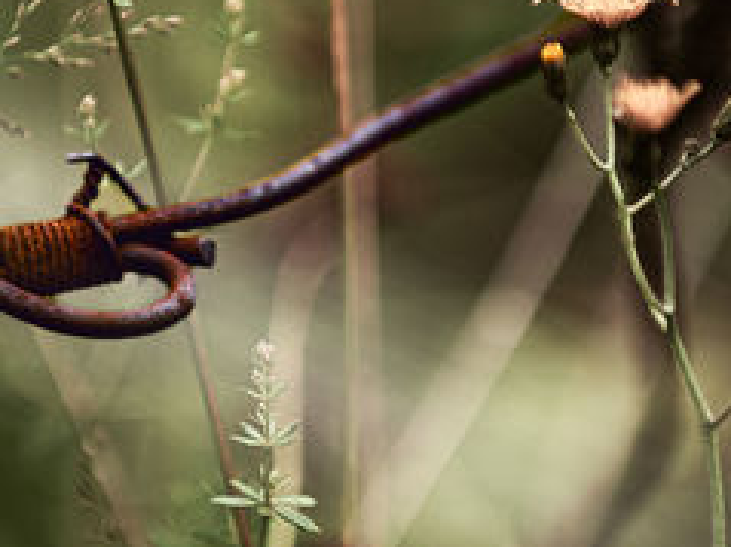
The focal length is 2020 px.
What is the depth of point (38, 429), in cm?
44.5
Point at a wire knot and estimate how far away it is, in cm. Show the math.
Position in the image: (59, 255)
Edges: (1, 252), (117, 258)
Size in the image = √((117 - 1)² + (258 - 252)²) = 116 px
True size ≈ 1.9 cm
Depth = focal length · true size / size in the image = 2020 · 1.9 / 116 = 33.1 cm
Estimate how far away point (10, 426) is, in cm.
45.2
